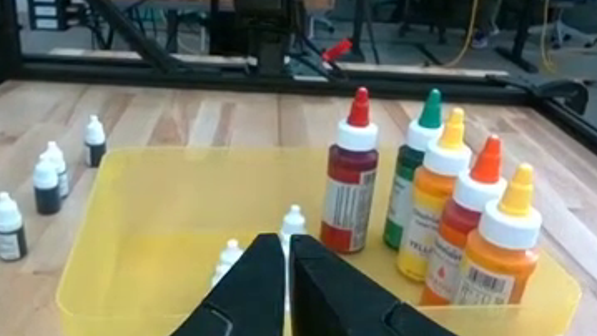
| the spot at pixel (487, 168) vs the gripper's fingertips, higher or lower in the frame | higher |
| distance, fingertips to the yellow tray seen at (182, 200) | 0.305 metres |
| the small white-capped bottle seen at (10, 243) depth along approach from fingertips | 0.234 metres |
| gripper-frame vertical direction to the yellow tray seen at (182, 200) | down |
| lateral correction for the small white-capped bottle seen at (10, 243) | left |
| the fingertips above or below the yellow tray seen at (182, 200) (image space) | below |
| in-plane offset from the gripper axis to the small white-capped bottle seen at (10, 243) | 0.170 metres to the left and 0.121 metres down |
